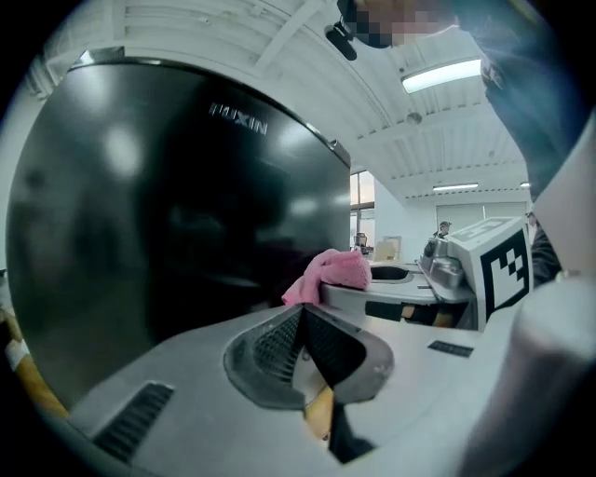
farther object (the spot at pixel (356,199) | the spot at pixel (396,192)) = spot at pixel (356,199)
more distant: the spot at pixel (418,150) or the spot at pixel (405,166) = spot at pixel (405,166)
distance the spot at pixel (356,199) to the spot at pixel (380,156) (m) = 3.90
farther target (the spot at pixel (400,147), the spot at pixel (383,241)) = spot at pixel (383,241)
